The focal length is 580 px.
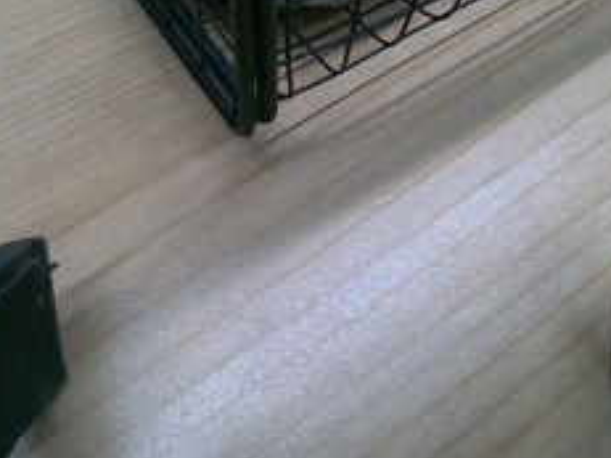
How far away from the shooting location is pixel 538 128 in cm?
12.0

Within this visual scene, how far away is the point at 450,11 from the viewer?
0.13 metres

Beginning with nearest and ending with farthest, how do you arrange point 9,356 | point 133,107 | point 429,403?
point 9,356 → point 429,403 → point 133,107

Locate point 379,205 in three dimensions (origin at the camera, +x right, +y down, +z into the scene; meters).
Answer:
(0.014, -0.005, 0.111)

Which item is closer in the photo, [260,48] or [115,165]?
[260,48]

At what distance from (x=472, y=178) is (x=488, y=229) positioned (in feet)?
0.04

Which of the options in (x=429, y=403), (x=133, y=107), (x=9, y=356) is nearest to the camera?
(x=9, y=356)

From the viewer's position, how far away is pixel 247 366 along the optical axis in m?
0.10

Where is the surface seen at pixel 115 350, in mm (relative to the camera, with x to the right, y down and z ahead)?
(-33, 21, 96)

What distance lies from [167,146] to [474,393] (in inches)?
2.87

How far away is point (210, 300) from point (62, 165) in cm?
4.2

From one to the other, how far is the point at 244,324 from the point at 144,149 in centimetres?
4.2

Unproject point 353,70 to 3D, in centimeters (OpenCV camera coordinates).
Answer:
(1.0, -3.4, 12.5)

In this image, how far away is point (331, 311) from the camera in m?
0.10

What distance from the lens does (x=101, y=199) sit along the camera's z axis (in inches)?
4.27

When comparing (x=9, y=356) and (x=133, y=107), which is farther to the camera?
(x=133, y=107)

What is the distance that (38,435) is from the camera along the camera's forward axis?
0.09 m

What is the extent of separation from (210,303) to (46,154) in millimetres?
46

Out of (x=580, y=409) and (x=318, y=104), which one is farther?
(x=318, y=104)

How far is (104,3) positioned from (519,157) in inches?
3.86

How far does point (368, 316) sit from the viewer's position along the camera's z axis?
0.10 metres

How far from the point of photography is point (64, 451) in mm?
89

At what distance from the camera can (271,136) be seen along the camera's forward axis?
0.12m
